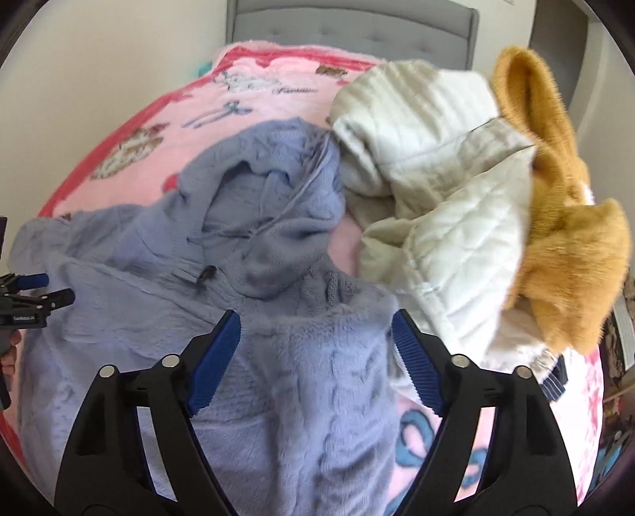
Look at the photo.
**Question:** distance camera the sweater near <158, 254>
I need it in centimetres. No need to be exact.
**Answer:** 22 centimetres

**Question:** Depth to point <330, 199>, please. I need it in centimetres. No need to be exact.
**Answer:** 26 centimetres

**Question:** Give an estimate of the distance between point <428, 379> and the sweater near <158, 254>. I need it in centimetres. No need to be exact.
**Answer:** 26 centimetres

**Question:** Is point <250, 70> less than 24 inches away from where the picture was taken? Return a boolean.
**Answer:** false

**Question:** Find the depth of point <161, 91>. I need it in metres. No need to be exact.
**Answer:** 0.79 metres

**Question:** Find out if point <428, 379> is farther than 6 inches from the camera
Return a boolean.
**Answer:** false

